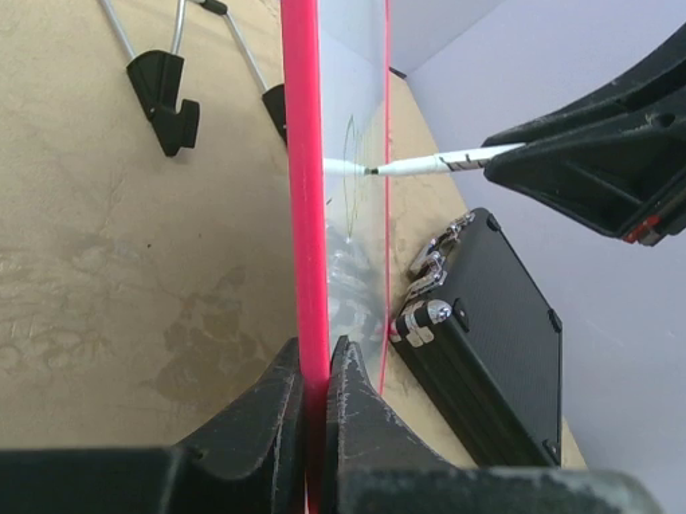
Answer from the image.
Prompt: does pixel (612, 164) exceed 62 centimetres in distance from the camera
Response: nope

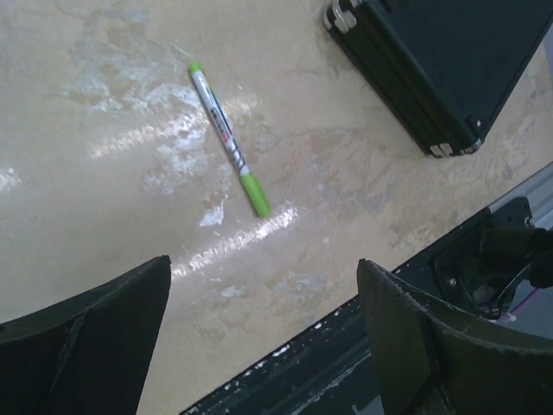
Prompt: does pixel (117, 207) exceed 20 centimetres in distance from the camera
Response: yep

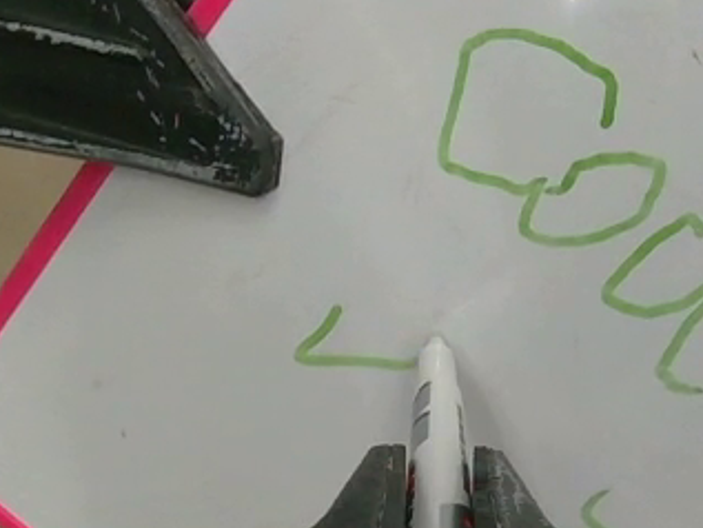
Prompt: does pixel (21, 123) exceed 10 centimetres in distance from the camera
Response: yep

